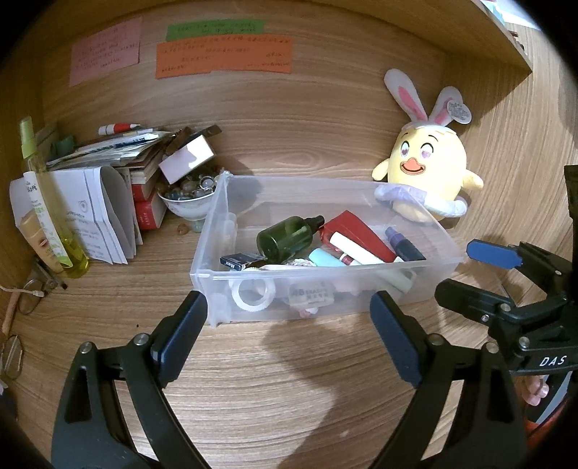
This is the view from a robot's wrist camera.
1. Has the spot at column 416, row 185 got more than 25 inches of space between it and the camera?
No
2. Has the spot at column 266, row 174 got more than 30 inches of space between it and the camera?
No
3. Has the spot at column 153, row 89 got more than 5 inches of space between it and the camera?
Yes
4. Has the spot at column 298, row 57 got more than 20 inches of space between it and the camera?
No
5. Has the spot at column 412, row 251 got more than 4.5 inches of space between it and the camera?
Yes
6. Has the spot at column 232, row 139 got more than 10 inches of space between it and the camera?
Yes
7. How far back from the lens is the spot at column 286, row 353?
6.8 inches
